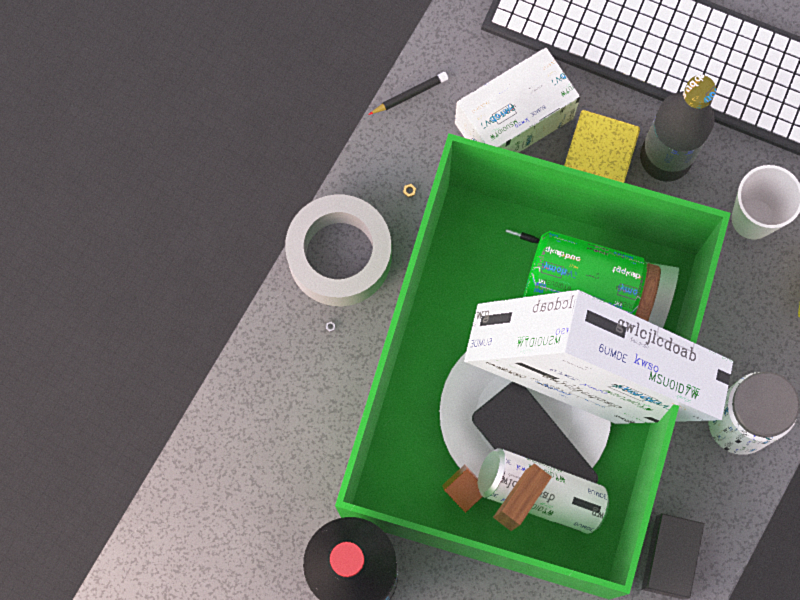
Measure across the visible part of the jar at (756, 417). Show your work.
Real span ≈ 7.1 cm
Opposite edges: (734, 384), (773, 441)
Span in the image = √((773 − 734)² + (441 − 384)²) = 69 px
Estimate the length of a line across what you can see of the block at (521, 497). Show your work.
Real span ≈ 6.8 cm
Opposite edges: (504, 525), (541, 469)
Span in the image = √((541 − 504)² + (525 − 469)²) = 67 px
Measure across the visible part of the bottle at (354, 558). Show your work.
Real span ≈ 8.6 cm
Opposite edges: (303, 558), (395, 558)
Span in the image = 395 − 303 = 92 px
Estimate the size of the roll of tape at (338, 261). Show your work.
Real span ≈ 12.1 cm
Opposite edges: (338, 195), (338, 305)
Span in the image = 305 − 195 = 110 px
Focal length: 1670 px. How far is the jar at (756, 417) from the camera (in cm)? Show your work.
Distance from the camera = focal length × real span ÷ span in the image = 1670 × 7.1 ÷ 69 = 171.8 cm
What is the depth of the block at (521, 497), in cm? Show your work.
Distance from the camera = focal length × real span ÷ span in the image = 1670 × 6.8 ÷ 67 = 169.5 cm
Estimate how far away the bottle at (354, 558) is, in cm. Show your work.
Distance from the camera = focal length × real span ÷ span in the image = 1670 × 8.6 ÷ 92 = 156.1 cm
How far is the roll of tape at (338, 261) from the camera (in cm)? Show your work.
Distance from the camera = focal length × real span ÷ span in the image = 1670 × 12.1 ÷ 110 = 183.7 cm
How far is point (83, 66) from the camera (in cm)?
265.5
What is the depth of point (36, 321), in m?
2.57
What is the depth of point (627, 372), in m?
1.62
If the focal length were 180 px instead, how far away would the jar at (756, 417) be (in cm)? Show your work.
Distance from the camera = focal length × real span ÷ span in the image = 180 × 7.1 ÷ 69 = 18.5 cm
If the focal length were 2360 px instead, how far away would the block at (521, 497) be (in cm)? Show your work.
Distance from the camera = focal length × real span ÷ span in the image = 2360 × 6.8 ÷ 67 = 239.5 cm
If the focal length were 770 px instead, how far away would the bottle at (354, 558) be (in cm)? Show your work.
Distance from the camera = focal length × real span ÷ span in the image = 770 × 8.6 ÷ 92 = 72.0 cm
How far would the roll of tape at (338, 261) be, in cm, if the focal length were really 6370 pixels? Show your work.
Distance from the camera = focal length × real span ÷ span in the image = 6370 × 12.1 ÷ 110 = 700.7 cm
